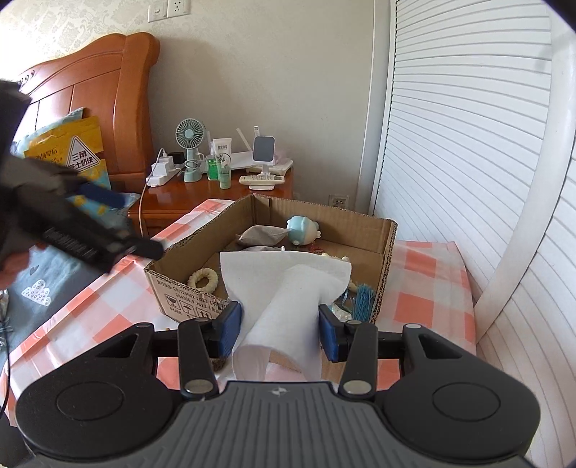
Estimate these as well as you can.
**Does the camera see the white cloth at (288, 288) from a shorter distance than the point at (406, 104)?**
Yes.

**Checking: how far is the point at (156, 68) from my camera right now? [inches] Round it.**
About 31 in.

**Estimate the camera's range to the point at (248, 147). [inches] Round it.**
About 37 in.

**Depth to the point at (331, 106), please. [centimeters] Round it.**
About 88 cm.

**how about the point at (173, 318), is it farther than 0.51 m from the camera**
No.

